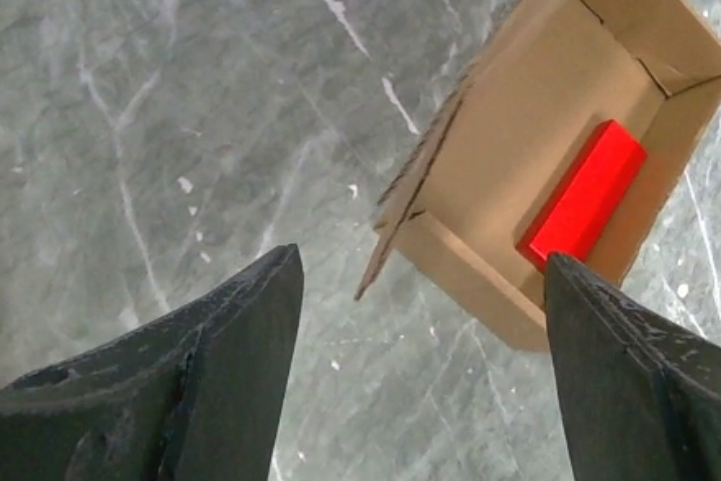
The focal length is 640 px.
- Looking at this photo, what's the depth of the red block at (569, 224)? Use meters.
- 0.311 meters
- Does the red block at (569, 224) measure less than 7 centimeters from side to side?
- yes
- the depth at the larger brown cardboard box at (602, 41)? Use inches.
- 14.0 inches
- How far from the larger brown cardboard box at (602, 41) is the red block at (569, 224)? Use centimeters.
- 11.2 centimeters
